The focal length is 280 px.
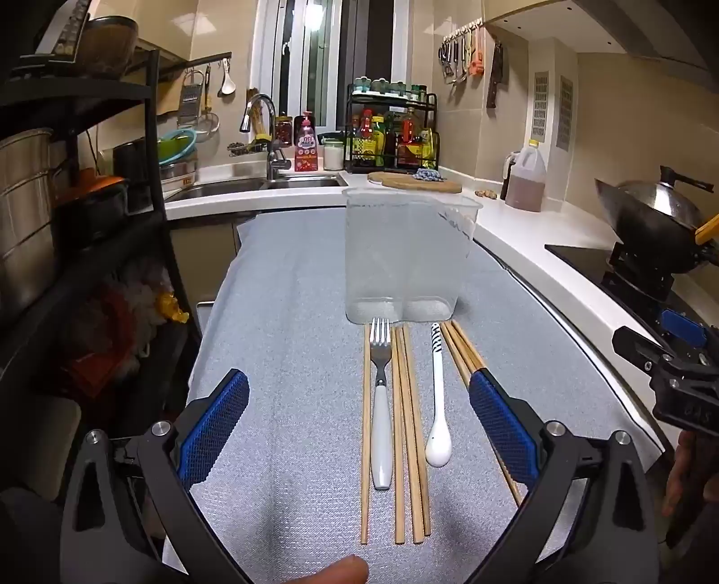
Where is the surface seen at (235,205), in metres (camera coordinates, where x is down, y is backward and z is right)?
(-0.241, -0.696, -0.349)

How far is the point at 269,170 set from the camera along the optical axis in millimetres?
1044

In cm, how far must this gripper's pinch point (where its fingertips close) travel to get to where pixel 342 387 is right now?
13.6

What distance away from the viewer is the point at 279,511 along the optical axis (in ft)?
0.47

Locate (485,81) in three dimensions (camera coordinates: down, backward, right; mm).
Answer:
(-738, -685, 442)

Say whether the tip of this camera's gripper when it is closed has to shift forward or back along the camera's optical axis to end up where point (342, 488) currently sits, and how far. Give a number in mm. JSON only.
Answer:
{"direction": "forward", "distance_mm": 35}

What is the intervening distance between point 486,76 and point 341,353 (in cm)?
101.9

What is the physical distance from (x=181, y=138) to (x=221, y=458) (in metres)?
1.17

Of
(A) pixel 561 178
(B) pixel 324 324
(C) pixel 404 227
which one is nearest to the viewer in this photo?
(C) pixel 404 227

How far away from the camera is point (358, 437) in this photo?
207 millimetres

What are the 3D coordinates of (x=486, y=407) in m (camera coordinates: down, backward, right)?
(0.045, -0.091, 0.049)

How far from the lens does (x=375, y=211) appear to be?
26.3cm

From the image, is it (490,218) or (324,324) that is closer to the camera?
(324,324)

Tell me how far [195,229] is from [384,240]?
2.235ft

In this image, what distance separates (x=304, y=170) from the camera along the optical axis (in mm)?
1142

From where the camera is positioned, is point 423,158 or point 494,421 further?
point 423,158

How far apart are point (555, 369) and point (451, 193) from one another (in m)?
0.73

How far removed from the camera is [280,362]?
27.5cm

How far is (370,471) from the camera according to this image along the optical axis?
0.591 feet

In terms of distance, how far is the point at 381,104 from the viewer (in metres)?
1.02

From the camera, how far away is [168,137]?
2.904 ft

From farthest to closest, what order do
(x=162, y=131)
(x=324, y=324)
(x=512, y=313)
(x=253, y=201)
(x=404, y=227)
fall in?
(x=162, y=131) > (x=253, y=201) > (x=512, y=313) > (x=324, y=324) > (x=404, y=227)

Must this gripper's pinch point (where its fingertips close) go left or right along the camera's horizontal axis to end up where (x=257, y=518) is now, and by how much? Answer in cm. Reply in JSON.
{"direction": "left", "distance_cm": 7.2}

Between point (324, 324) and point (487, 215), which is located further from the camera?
point (487, 215)

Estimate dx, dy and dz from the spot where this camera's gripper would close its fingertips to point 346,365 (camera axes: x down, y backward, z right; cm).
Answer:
(4.2, -14.8, -1.3)

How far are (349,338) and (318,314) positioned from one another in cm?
5.9

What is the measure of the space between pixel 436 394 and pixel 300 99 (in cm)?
140.9
